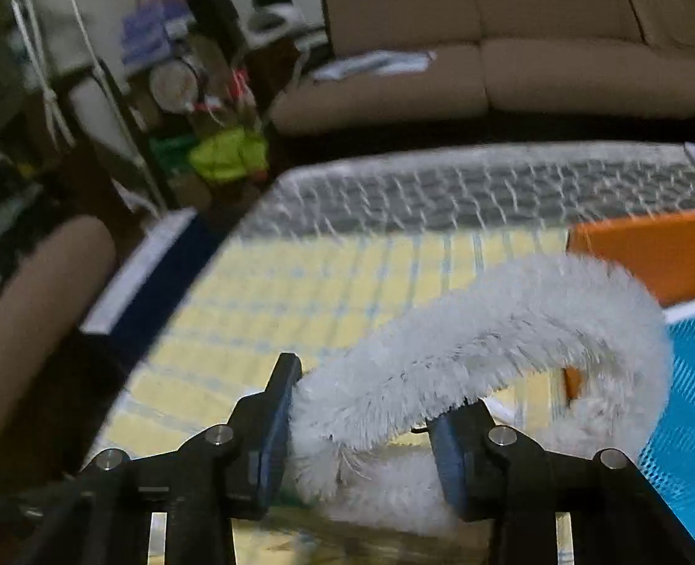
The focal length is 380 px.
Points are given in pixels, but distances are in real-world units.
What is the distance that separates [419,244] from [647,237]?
21.5 centimetres

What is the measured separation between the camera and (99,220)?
0.731m

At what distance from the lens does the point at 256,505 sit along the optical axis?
65 millimetres

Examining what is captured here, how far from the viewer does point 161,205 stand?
1.160 meters

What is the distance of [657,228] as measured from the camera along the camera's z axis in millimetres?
177

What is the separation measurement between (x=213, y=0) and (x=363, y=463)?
1.771 metres

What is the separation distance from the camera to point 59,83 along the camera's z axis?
0.773 meters

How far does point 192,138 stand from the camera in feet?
4.535

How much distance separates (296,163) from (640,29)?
1.378 metres

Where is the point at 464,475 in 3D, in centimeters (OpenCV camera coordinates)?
(2.4, 4.1, 7.0)

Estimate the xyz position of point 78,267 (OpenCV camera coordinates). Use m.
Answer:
(-0.574, -0.024, 0.664)

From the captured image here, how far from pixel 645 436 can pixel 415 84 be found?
3.100 ft

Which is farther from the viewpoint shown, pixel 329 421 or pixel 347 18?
pixel 347 18

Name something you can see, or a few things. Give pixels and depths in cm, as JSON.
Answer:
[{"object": "yellow checked tablecloth", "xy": [369, 274], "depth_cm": 35.0}, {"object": "orange box", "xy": [684, 255], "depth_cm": 18.2}, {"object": "brown sofa", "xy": [524, 57], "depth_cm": 84.6}, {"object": "white fluffy looped brush", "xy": [493, 342], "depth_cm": 9.3}]

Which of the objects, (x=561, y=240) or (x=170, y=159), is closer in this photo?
(x=561, y=240)

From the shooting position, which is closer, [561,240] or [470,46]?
[561,240]

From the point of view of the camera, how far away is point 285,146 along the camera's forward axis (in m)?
1.083

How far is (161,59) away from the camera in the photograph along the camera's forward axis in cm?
128.5
